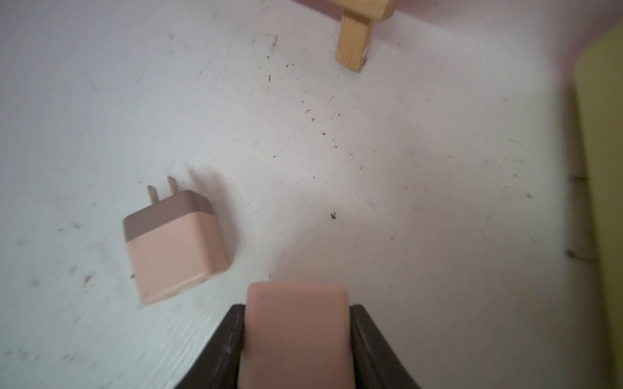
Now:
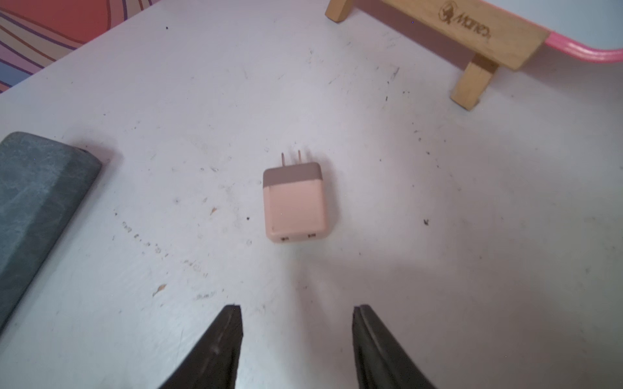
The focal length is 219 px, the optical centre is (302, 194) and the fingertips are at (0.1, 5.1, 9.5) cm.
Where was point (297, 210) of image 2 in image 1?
[174, 259]
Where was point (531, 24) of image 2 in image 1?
out of view
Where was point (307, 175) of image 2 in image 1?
[178, 211]
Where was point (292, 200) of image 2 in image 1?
[166, 248]
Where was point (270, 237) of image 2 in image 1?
[148, 303]
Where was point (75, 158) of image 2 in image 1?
out of view
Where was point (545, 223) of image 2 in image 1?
[445, 180]
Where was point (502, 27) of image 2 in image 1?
out of view
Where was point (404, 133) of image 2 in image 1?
[295, 116]
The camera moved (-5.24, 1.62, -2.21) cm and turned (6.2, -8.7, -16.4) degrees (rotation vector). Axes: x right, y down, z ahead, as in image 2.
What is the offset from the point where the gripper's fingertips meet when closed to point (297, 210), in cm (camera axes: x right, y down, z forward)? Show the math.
Same point in image 1: (174, 259)
Lens distortion: small
Corrected for the turn = (174, 259) rotated by (-6.2, 8.7, 16.4) degrees = (197, 246)
Parallax in x = 197 - 297 = -100 px
Pixels from centre = 197 - 302 = -105 px
Depth = (focal length * move right - pixels from centre * move ahead) / parallax = (219 * (-5.24) - (-105) * (-2.21)) / (-100) = (-1147.56 - 232.05) / (-100) = -1379.61 / (-100) = 13.8 cm
Right of the camera = (x - centre x) * depth / focal length = (297 - 302) * 13.8 / 219 = -0.3 cm
Down from the camera = (y - centre y) * depth / focal length = (210 - 194) * 13.8 / 219 = 1.0 cm
Offset = (right, down, depth) - fingertips = (-0.3, 1.0, 13.8) - (0.1, 5.1, 9.5) = (-0.4, -4.1, 4.3) cm
Between the fingers? no
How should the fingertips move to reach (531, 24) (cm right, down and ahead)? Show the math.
Same point in image 1: out of view, so can't triangulate
Estimated depth ≈ 12.3 cm
Right of the camera ≈ 13.0 cm
Down from the camera ≈ -8.9 cm
Offset = (right, down, depth) - fingertips = (13.0, -8.9, 12.3) - (0.1, 5.1, 9.5) = (12.9, -14.0, 2.8) cm
Between the fingers? no
